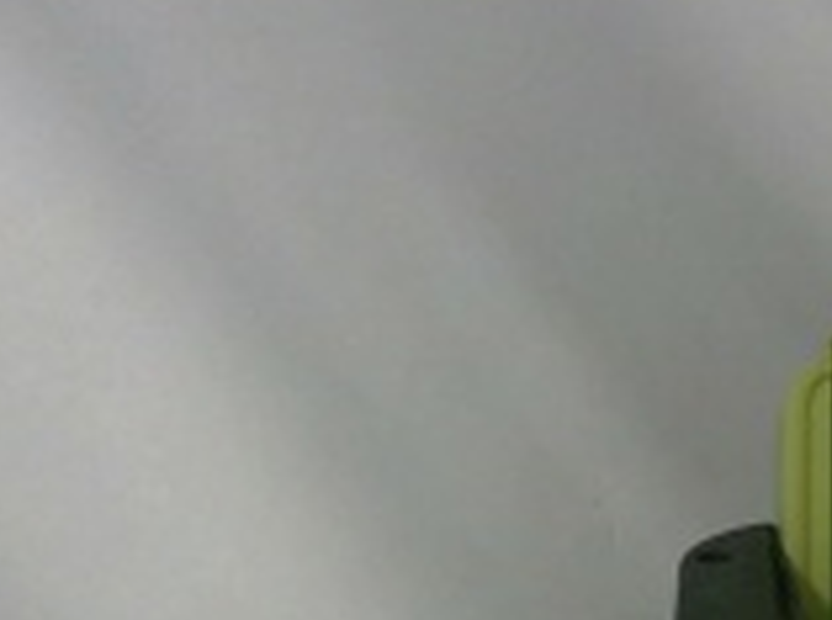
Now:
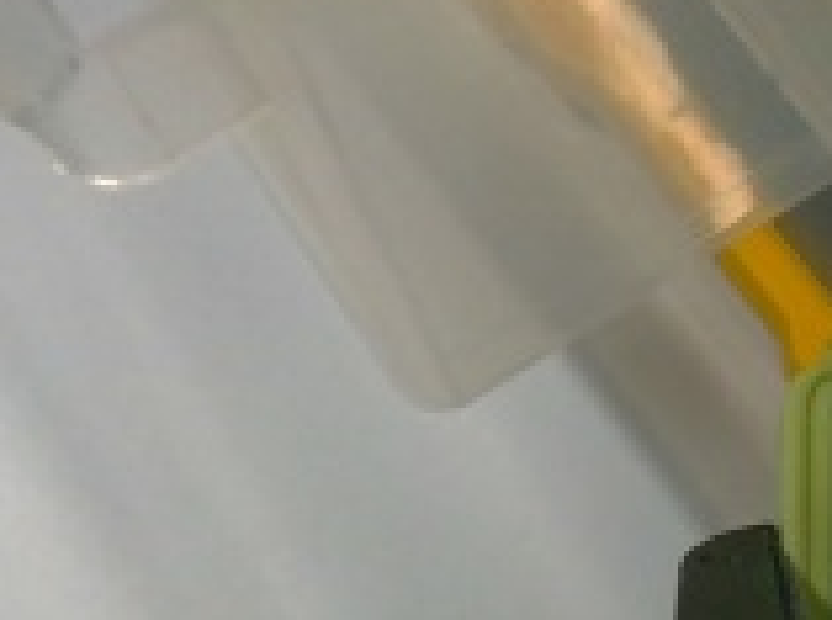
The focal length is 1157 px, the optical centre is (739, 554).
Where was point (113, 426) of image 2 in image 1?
[315, 241]
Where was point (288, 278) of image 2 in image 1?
out of view
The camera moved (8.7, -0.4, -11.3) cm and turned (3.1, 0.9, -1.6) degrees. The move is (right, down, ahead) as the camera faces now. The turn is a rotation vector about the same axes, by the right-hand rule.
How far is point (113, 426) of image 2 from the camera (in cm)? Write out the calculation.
Match in image 1: (315, 241)
Lens distortion: small
Without the rotation = (315, 241) rotated by (-3.1, -0.9, 1.6) degrees = (308, 294)
Parallax in x = 308 − 113 = 195 px
Pixels from centre = 308 − 739 = -431 px
Depth = (focal length × move right − pixels from centre × move ahead) ÷ parallax = (1157 × 8.7 − (-431) × (-11.3)) ÷ 195 = (10065.9 − 4870.3) ÷ 195 = 5195.6 ÷ 195 = 26.6 cm
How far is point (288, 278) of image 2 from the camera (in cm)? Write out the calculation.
Match in image 1: out of view, so can't triangulate
Estimated depth ≈ 27.6 cm
